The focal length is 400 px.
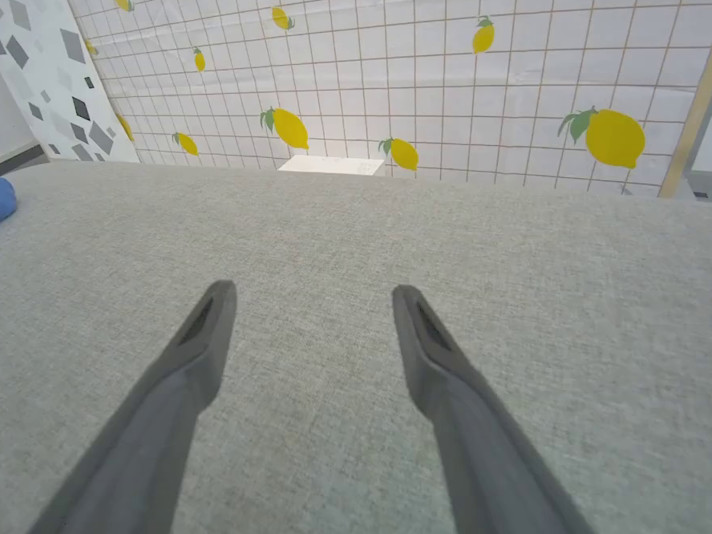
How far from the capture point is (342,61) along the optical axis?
0.72m

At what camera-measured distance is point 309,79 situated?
0.77 metres

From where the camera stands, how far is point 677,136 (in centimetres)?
62.2

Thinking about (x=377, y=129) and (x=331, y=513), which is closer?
(x=331, y=513)

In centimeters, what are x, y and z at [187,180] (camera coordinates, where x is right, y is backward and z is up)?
(-14.4, -32.0, 7.5)

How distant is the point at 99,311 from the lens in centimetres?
18.2

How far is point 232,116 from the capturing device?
0.89m

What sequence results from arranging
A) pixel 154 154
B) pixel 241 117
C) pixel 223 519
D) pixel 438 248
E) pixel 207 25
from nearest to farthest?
pixel 223 519 → pixel 438 248 → pixel 207 25 → pixel 241 117 → pixel 154 154

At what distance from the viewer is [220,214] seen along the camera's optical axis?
0.26 m

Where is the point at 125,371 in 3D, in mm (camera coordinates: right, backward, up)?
(-95, -152, -44)

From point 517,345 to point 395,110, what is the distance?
67.6 cm

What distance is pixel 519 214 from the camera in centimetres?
22.9

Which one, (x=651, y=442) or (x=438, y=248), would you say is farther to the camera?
(x=438, y=248)

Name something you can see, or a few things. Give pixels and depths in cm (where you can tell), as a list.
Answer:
- lemon-patterned grid wall [426, 50]: 66.4 cm
- white box [330, 165]

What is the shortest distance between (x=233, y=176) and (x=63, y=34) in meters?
1.04

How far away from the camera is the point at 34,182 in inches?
14.12

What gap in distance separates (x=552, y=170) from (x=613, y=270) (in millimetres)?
599
